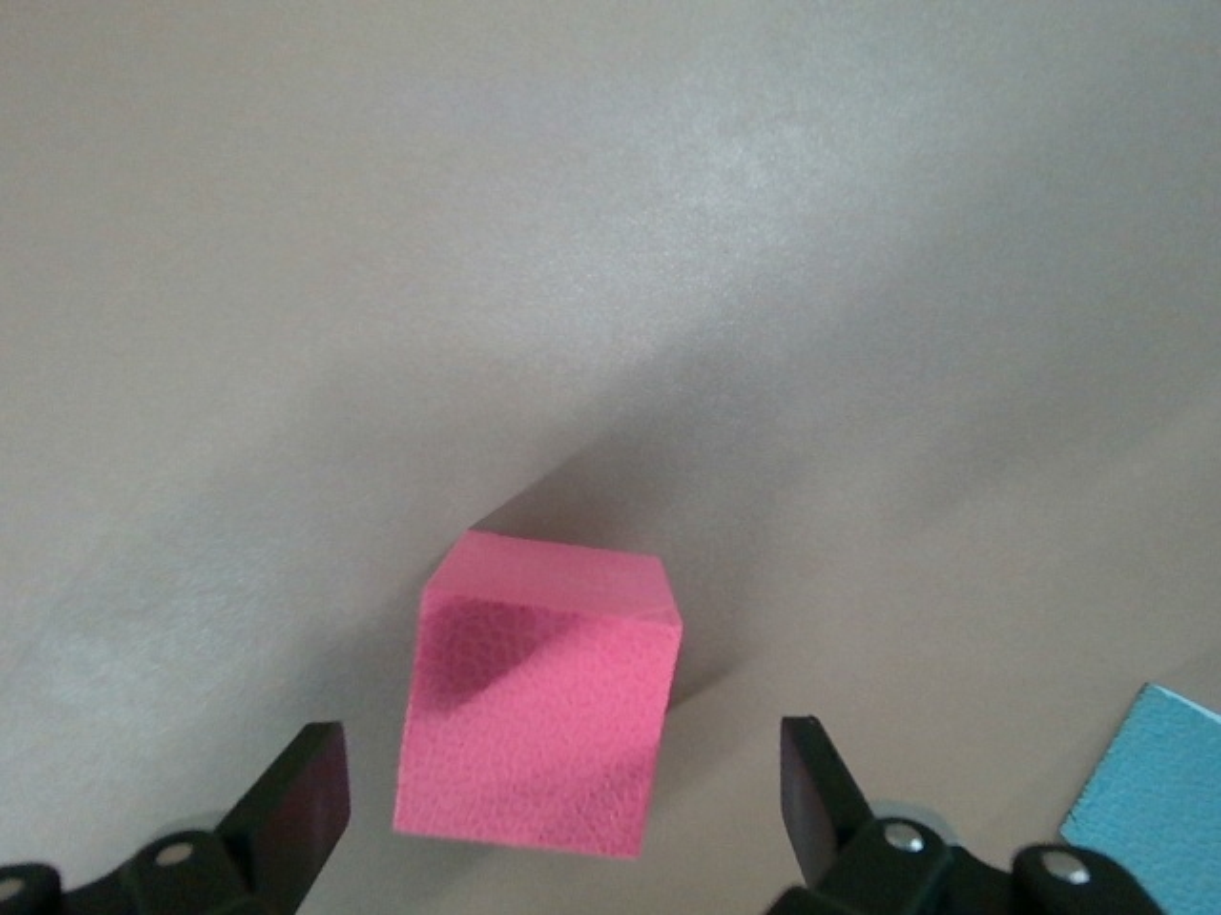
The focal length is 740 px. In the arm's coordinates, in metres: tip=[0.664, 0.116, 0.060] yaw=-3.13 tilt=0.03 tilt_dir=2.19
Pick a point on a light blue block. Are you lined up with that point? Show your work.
Light blue block: pixel (1149, 790)
Where the gripper would land: (567, 714)
Error right in the picture ~ 0.174 m
Error up in the picture ~ -0.050 m
Picture right, in the arm's axes = (cos(yaw), sin(yaw)) = (cos(-3.13), sin(-3.13)) = (-1.000, -0.012)
Picture up, in the arm's axes = (-sin(yaw), cos(yaw)) = (0.012, -1.000)
Move = error right * picture right + error up * picture up = 0.174 * (-1.000, -0.012) + (-0.050) * (0.012, -1.000) = (-0.175, 0.048) m
New position = tip + move = (0.664, 0.116) + (-0.175, 0.048) = (0.489, 0.164) m
Distance to move = sqrt((-0.175)**2 + 0.048**2) = 0.181 m
Lined up (within 0.02 m)? 0.181 >= 0.02, so no
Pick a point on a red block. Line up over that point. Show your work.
Red block: pixel (538, 715)
Where the gripper would land: (567, 714)
Error right in the picture ~ -0.006 m
Error up in the picture ~ 0.000 m
Picture right, in the arm's axes = (cos(yaw), sin(yaw)) = (cos(-3.13), sin(-3.13)) = (-1.000, -0.012)
Picture up, in the arm's axes = (-sin(yaw), cos(yaw)) = (0.012, -1.000)
Move = error right * picture right + error up * picture up = -0.006 * (-1.000, -0.012) + 0.000 * (0.012, -1.000) = (0.006, 0.000) m
New position = tip + move = (0.664, 0.116) + (0.006, 0.000) = (0.670, 0.116) m
Distance to move = sqrt(0.006**2 + 0.000**2) = 0.006 m
Lined up to begin with (within 0.02 m)? 0.006 < 0.02, so yes
